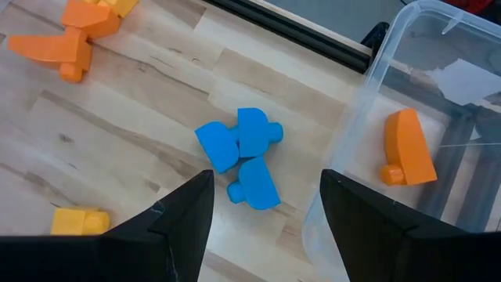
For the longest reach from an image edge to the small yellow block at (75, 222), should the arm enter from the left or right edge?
Right.
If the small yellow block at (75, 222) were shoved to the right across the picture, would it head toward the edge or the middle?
The middle.
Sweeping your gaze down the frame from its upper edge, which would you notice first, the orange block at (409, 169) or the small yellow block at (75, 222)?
The orange block.
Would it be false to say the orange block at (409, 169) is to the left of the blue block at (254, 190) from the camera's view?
Yes.
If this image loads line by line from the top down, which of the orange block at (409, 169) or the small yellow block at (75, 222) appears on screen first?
The orange block.
